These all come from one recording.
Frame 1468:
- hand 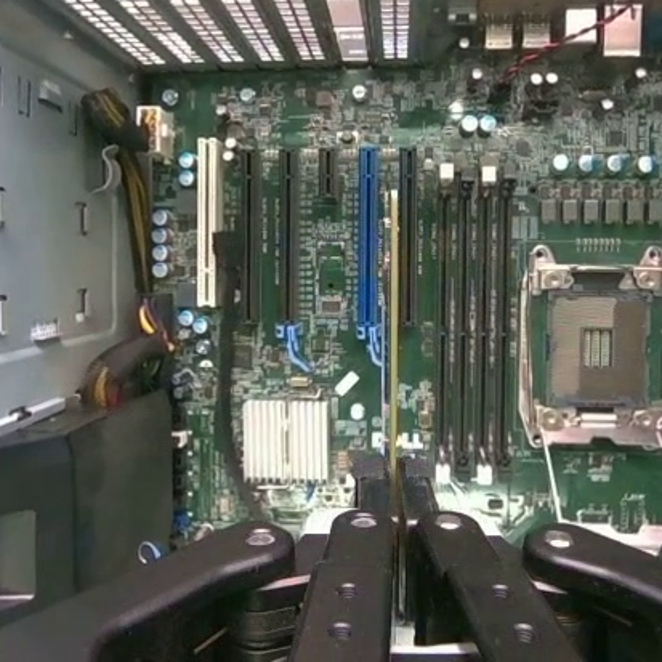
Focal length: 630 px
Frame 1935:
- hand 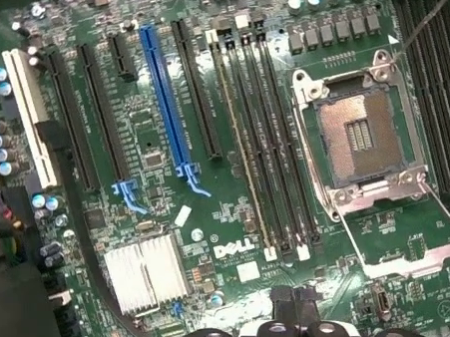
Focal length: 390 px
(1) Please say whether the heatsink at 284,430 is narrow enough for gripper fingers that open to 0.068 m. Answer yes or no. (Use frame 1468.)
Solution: yes
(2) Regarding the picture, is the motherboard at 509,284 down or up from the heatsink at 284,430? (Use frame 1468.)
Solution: up
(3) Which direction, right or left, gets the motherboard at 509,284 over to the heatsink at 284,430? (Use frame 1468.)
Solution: left
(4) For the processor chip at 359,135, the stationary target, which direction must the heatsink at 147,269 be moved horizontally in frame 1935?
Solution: right
